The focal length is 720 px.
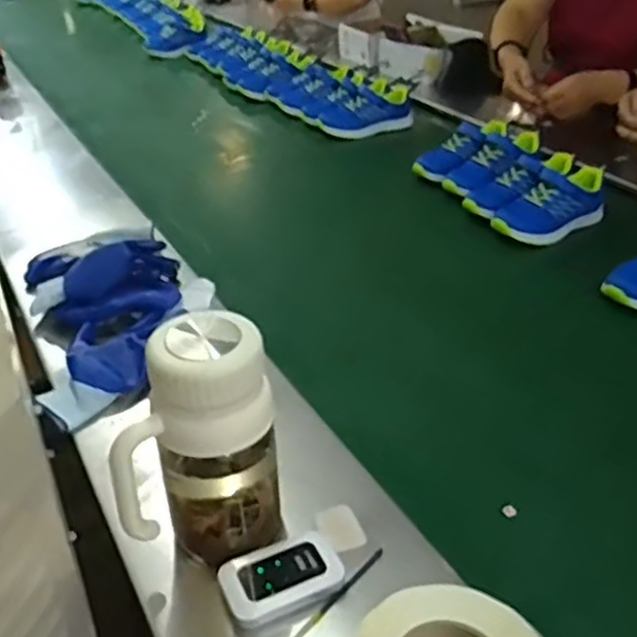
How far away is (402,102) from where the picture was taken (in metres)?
1.589

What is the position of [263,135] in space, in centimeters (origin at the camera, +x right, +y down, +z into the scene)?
(-12.0, -40.2, 159.0)

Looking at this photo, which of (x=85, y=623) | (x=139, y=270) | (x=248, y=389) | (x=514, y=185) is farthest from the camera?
(x=514, y=185)

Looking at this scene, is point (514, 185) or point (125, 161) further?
point (125, 161)

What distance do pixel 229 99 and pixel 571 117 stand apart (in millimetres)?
816

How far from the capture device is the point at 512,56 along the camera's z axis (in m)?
1.524

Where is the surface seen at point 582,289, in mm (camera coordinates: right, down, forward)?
(375, -41, 1029)

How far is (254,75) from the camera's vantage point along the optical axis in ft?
5.967

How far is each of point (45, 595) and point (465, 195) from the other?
903 millimetres

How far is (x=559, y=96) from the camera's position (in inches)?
55.94

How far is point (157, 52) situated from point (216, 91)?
41.0cm

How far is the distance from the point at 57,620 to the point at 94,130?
1266 mm

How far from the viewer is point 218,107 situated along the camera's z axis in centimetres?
175.4

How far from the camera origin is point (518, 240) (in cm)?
113.8

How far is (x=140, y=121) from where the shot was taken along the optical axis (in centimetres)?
173.2

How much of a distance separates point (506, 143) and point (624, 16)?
1.681ft

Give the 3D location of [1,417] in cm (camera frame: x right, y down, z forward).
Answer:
(-23.0, 7.2, 52.1)

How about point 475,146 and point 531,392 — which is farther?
point 475,146

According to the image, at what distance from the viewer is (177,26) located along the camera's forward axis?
2.230 metres

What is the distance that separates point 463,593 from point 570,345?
46.6 centimetres

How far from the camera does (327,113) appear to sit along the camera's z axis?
1593 mm

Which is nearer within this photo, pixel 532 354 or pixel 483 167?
pixel 532 354

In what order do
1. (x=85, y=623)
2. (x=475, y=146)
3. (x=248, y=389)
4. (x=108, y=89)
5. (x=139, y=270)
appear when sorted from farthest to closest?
(x=108, y=89) → (x=475, y=146) → (x=139, y=270) → (x=85, y=623) → (x=248, y=389)
